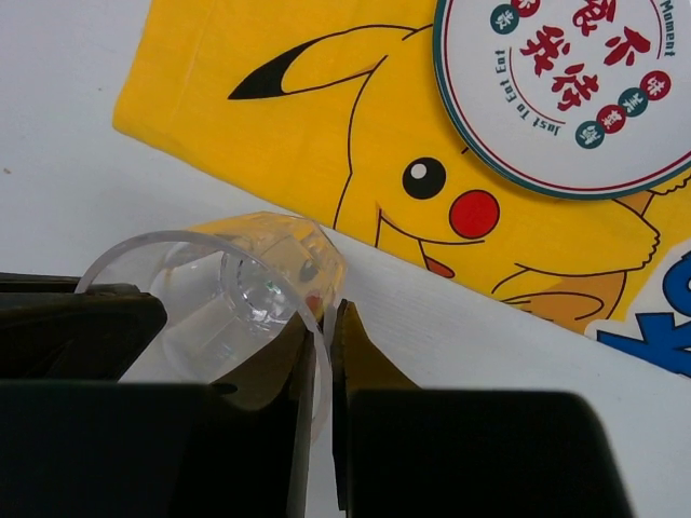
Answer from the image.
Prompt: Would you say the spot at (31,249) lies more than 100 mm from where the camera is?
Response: yes

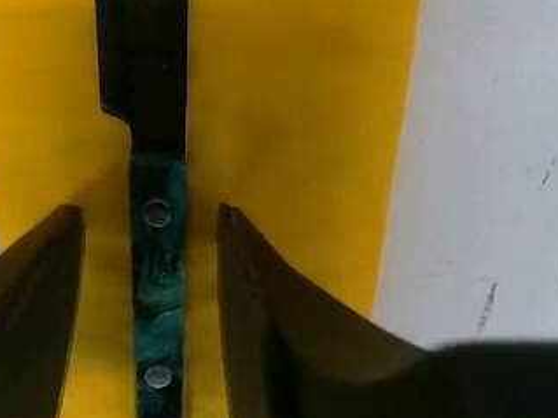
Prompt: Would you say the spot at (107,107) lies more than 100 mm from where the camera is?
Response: yes

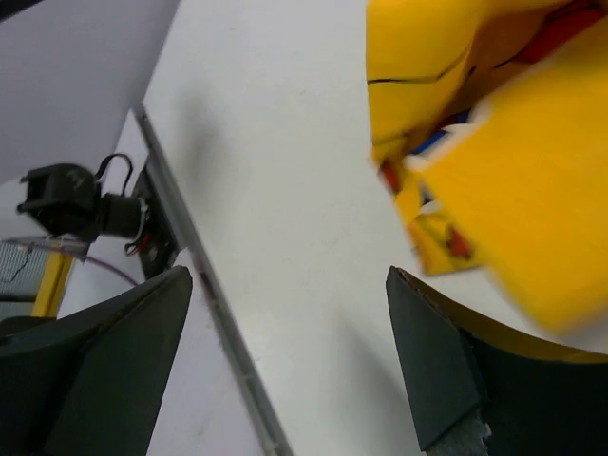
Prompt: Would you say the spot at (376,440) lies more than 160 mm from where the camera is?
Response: yes

